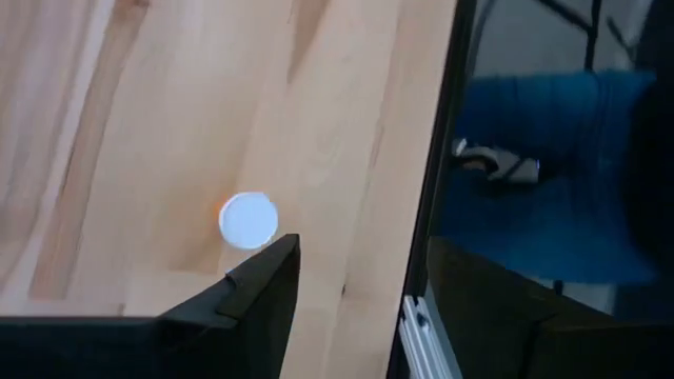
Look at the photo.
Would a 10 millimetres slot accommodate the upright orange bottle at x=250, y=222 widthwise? no
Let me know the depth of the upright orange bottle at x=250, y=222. 6 inches or so.
